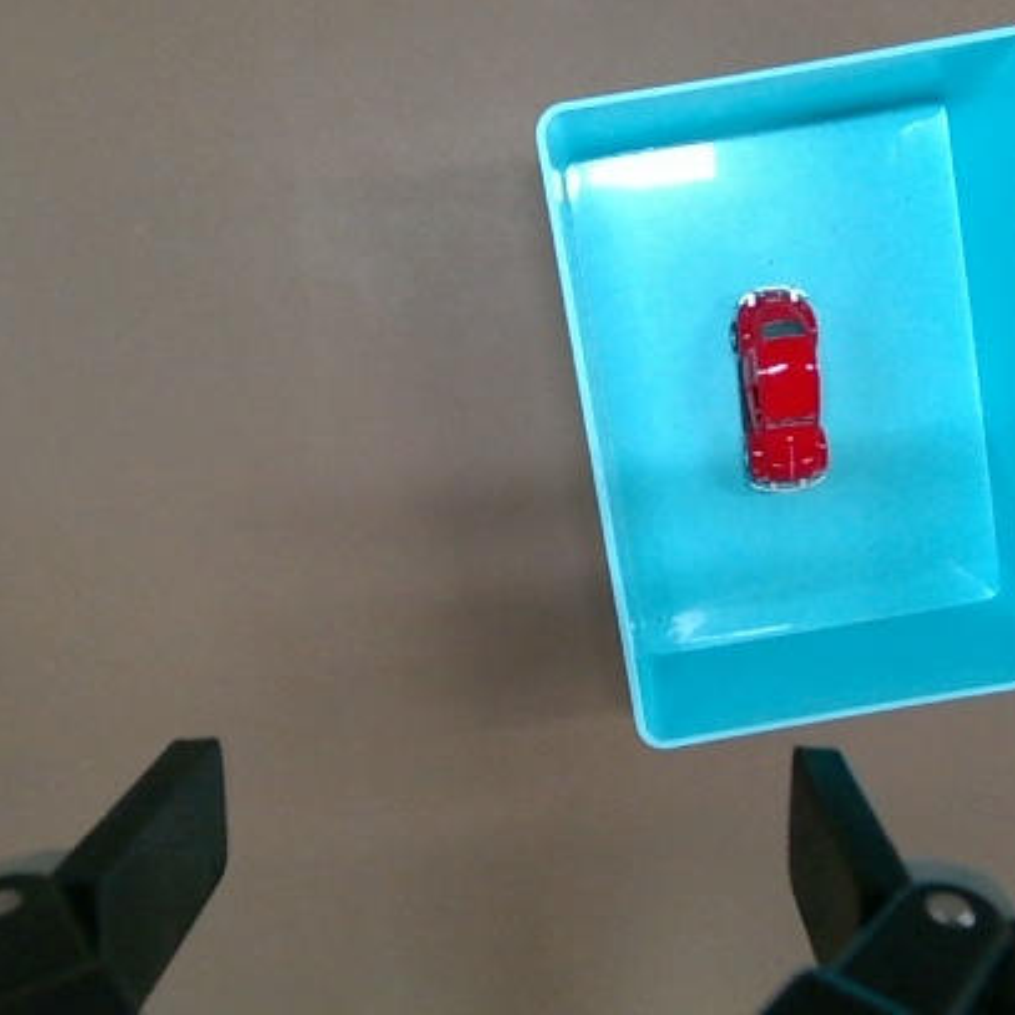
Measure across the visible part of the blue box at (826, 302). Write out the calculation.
True span ≈ 32.2 cm
Edge pixels: (787, 68), (895, 707)
Span in pixels = √((895 − 787)² + (707 − 68)²) = 648 px
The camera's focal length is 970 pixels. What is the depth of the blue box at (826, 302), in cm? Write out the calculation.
Distance = focal length × true span ÷ span in pixels = 970 × 32.2 ÷ 648 = 48.2 cm
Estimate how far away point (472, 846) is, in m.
0.594
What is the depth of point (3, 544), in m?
0.568
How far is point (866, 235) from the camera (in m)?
0.549
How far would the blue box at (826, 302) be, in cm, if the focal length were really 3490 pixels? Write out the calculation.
Distance = focal length × true span ÷ span in pixels = 3490 × 32.2 ÷ 648 = 173.4 cm
